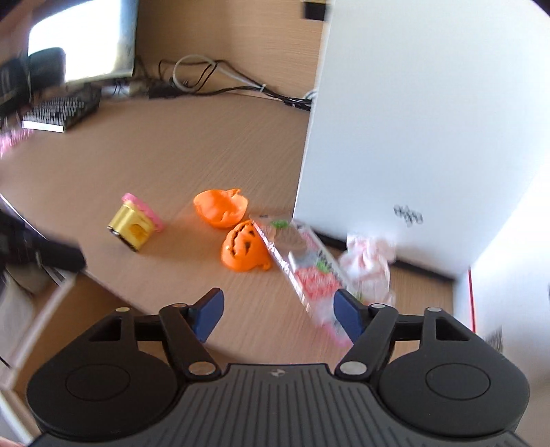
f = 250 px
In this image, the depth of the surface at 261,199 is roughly 336 millimeters.
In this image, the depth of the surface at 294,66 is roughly 518 millimeters.
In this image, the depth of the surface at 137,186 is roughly 356 millimeters.
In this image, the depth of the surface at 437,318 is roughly 76 millimeters.
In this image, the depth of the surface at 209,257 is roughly 265 millimeters.
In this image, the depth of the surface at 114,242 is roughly 262 millimeters.
